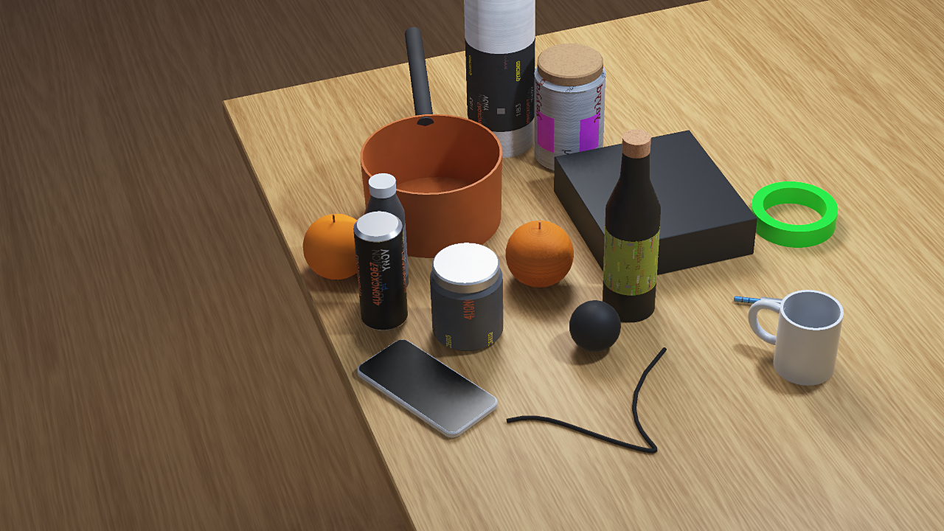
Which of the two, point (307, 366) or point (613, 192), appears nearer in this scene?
point (613, 192)

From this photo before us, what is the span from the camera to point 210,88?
12.806 ft

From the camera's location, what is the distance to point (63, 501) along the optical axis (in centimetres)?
283.0

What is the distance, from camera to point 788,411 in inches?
66.08

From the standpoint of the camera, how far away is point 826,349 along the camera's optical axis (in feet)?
5.52

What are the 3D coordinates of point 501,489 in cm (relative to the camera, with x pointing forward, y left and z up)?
(160.1, -3.0, -22.5)

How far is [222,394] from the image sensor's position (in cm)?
304.0

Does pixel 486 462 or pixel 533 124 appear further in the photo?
pixel 533 124

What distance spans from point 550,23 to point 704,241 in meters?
2.34

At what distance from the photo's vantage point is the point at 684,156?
1958mm

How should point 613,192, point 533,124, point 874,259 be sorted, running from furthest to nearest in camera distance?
1. point 533,124
2. point 874,259
3. point 613,192

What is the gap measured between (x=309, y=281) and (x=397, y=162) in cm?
21.6

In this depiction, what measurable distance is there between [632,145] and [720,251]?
0.858 feet

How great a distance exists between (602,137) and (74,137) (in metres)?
2.05

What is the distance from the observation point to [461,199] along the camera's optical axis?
6.077ft

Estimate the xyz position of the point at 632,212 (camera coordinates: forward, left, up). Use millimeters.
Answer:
(1708, -172, 56)

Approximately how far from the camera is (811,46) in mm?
2261
